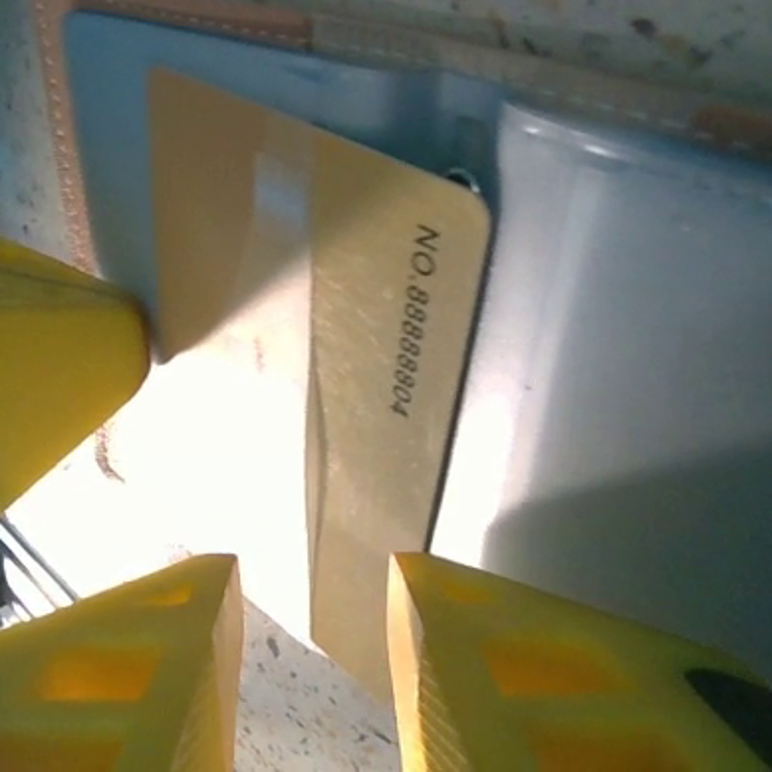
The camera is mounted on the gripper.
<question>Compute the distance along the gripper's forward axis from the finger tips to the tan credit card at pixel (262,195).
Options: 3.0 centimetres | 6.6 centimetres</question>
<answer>3.0 centimetres</answer>
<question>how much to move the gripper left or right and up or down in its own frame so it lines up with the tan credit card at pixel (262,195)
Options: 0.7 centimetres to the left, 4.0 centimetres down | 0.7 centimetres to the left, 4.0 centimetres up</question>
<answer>0.7 centimetres to the left, 4.0 centimetres up</answer>
